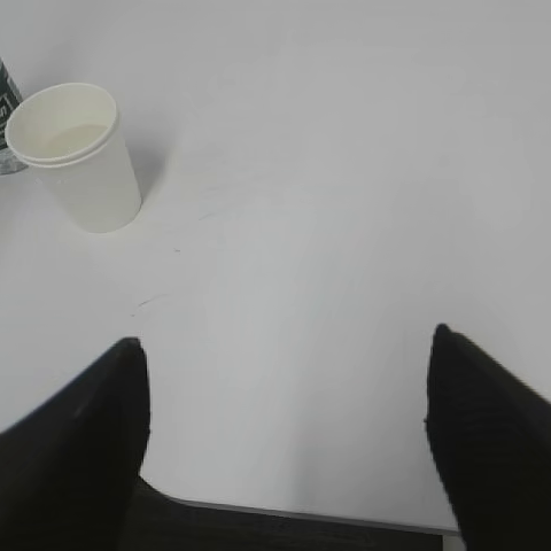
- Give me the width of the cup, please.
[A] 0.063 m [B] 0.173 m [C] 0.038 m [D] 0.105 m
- A
